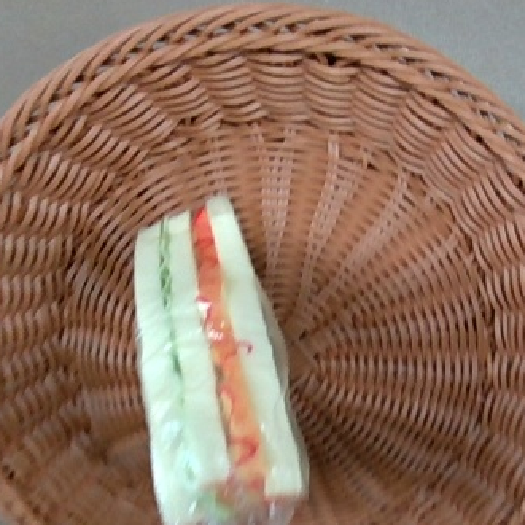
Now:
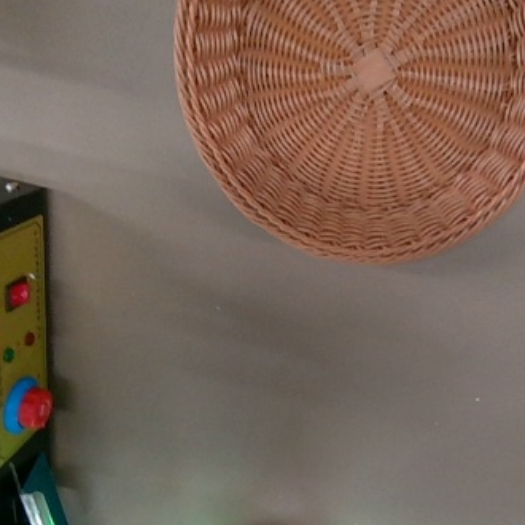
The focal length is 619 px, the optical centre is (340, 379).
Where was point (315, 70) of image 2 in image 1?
hidden
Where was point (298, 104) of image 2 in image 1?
hidden
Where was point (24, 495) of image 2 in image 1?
out of view
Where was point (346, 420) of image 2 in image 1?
out of view
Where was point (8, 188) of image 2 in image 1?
out of view
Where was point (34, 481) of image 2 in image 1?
out of view
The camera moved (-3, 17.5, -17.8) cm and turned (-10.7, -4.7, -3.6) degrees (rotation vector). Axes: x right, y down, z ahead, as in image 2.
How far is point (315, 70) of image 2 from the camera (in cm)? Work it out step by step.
Same point in image 1: hidden, so can't triangulate
Depth by eye ~ 49.4 cm
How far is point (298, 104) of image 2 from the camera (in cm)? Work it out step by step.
Same point in image 1: hidden, so can't triangulate
Depth by eye ~ 50.6 cm
